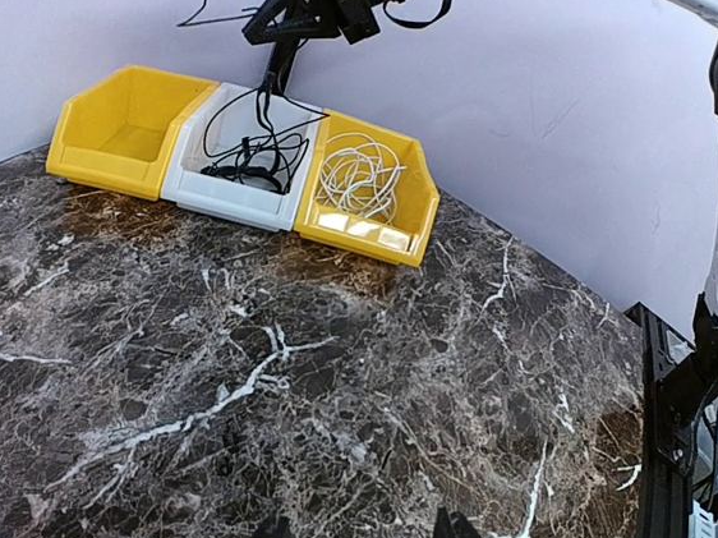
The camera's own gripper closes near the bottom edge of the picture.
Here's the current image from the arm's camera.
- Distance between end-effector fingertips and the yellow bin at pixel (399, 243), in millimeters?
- about 321 millimeters
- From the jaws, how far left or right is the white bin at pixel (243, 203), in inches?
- left by 3.9 inches
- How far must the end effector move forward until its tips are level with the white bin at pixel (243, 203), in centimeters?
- about 29.8 centimeters
